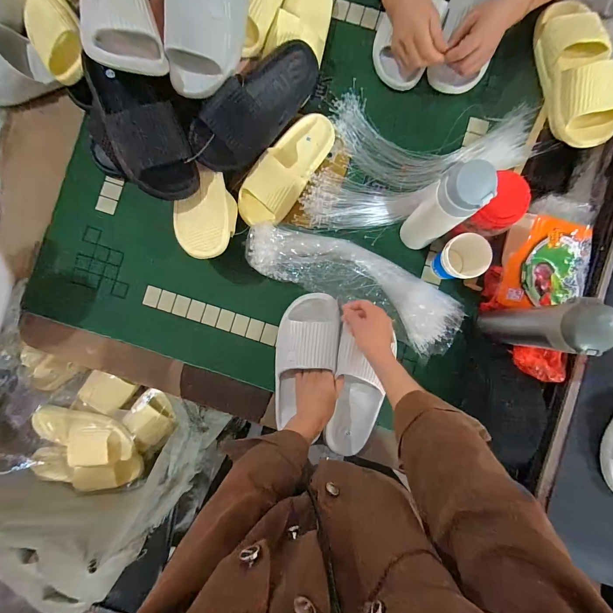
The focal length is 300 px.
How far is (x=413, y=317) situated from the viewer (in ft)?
1.834

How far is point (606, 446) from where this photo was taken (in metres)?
0.465

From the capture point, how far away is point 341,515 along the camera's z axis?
329mm

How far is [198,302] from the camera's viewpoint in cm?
60.7

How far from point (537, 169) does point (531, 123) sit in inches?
3.50

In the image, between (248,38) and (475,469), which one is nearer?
(475,469)

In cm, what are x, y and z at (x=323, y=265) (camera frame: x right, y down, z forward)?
(3.3, -7.9, 58.1)

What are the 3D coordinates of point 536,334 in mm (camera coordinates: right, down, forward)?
(332, 41, 430)

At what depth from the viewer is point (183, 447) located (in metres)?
0.661

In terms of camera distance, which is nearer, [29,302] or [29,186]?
[29,302]

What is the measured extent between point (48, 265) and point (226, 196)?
404 millimetres

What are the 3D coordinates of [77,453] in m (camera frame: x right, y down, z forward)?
(-0.491, 0.317, 0.645)

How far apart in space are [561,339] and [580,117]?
428 mm

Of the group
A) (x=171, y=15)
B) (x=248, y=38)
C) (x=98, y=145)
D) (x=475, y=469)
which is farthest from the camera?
(x=98, y=145)

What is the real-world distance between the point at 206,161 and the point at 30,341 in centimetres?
55.7

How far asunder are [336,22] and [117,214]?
0.598 meters

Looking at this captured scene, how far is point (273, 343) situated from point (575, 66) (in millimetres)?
730

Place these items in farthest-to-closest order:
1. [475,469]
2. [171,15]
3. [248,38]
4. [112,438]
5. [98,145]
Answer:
[112,438] → [98,145] → [248,38] → [171,15] → [475,469]

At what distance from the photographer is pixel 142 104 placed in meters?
0.483

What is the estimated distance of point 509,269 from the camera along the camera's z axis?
20.33 inches

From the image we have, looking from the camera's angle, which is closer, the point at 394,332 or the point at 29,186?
the point at 394,332

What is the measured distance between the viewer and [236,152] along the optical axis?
1.776 feet

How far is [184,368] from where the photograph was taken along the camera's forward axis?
598 millimetres
